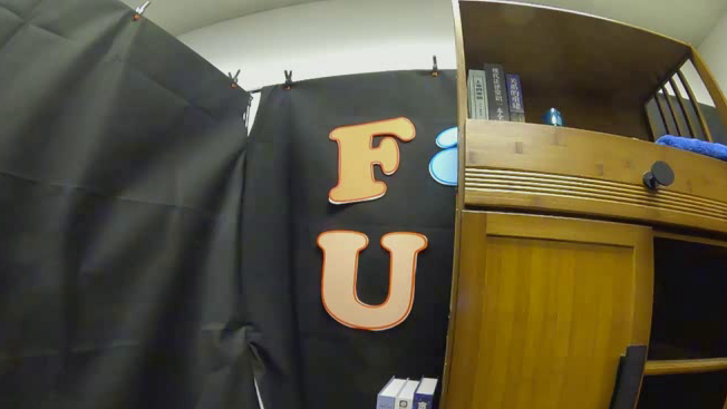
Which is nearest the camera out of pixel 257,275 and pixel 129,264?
pixel 129,264
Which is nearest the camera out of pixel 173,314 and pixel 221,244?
pixel 173,314
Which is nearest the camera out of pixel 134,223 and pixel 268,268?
pixel 134,223
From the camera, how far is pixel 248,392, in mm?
951
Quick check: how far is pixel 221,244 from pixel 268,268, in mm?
182
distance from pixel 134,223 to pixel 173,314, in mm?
305
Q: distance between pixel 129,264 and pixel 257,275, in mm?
481
